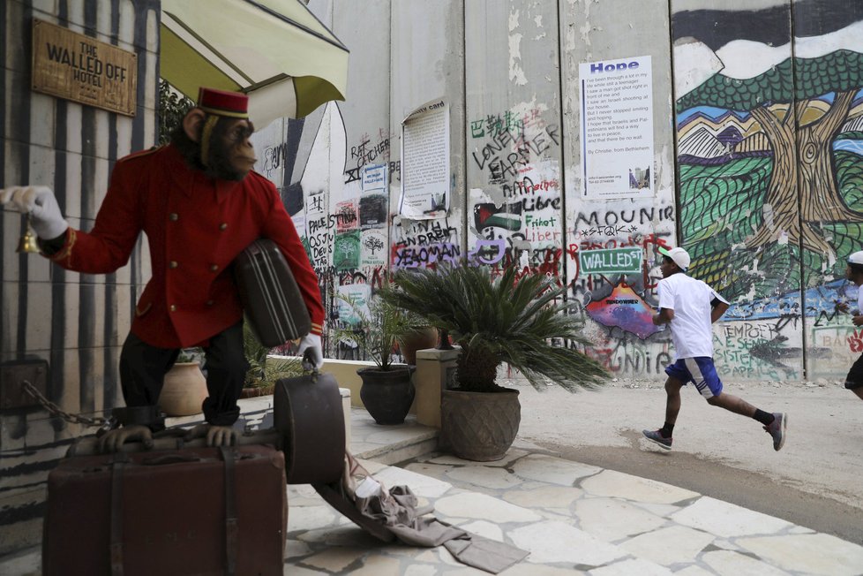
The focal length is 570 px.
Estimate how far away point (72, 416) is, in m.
2.297
